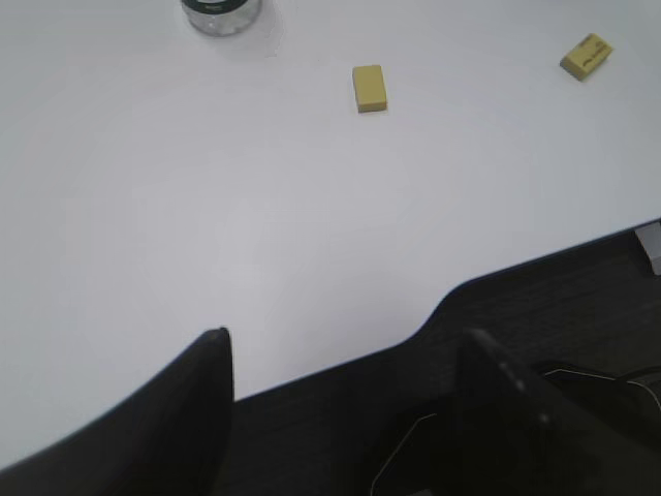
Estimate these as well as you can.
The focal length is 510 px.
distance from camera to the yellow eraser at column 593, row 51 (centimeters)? About 38.0 centimeters.
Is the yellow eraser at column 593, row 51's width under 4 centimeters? Yep.
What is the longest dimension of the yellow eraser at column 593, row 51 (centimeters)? About 3.3 centimeters.
